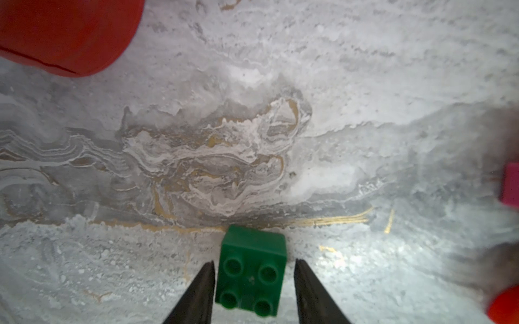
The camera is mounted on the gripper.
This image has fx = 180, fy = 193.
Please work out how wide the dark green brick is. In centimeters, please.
I'd estimate 3.0 centimetres.
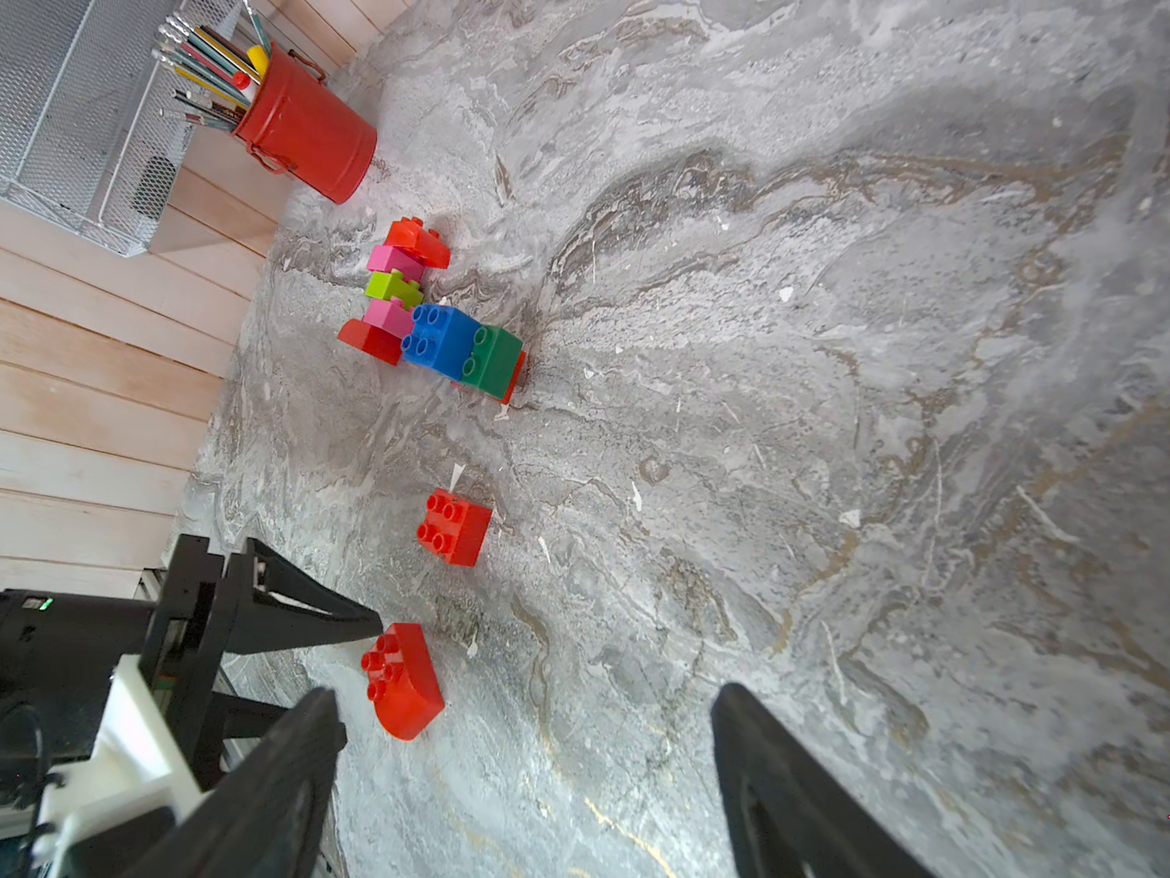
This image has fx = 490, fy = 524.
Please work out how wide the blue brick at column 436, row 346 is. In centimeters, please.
I'd estimate 3.6 centimetres.
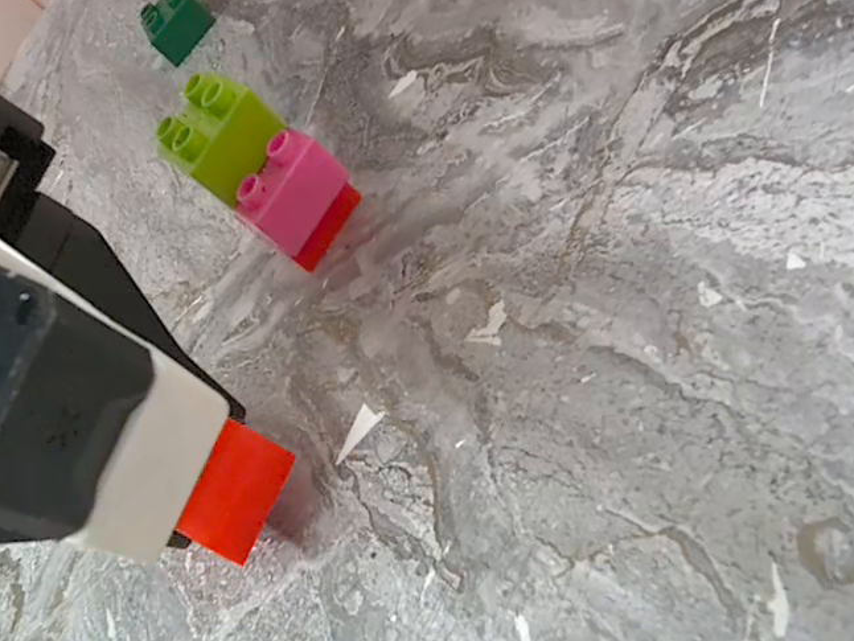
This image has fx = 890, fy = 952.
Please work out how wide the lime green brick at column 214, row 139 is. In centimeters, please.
I'd estimate 3.3 centimetres.
